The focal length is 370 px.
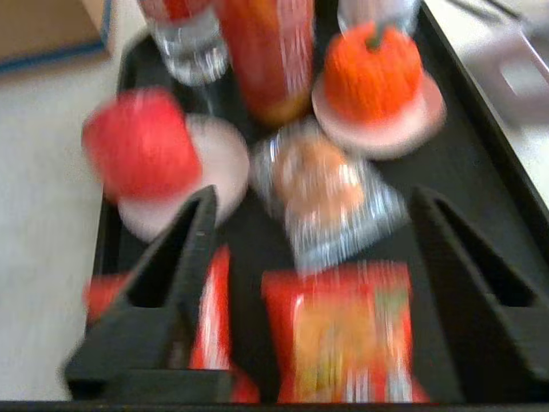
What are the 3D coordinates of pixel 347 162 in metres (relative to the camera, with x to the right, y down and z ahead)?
(0.054, -0.032, 0.270)

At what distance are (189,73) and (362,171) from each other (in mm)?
199

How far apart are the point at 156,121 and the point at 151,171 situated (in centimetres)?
3.5

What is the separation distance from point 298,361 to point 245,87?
0.214m

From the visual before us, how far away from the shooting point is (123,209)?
300 mm

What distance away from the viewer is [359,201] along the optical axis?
26.1cm

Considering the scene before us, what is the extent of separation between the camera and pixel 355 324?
0.208m

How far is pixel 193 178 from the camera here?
290 mm

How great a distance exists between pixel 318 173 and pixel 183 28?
175 mm

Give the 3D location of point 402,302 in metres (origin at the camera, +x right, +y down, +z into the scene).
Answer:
(0.075, 0.057, 0.214)

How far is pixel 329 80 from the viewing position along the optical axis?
29.9 centimetres

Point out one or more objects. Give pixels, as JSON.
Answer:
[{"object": "black tray", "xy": [513, 189]}]

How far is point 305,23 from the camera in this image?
0.847 ft

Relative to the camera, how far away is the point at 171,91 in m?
0.371

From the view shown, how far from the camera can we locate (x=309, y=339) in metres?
0.206
